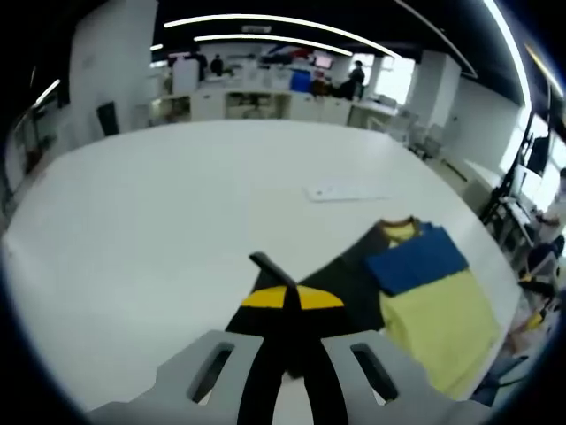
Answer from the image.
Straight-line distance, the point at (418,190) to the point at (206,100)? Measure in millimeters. 2107 millimeters
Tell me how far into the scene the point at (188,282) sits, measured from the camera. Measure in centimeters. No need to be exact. 23 centimeters
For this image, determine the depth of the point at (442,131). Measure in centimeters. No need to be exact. 248 centimeters
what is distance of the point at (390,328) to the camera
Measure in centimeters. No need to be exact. 20 centimeters
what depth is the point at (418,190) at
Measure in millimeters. 545 millimeters
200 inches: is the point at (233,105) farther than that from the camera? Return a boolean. false
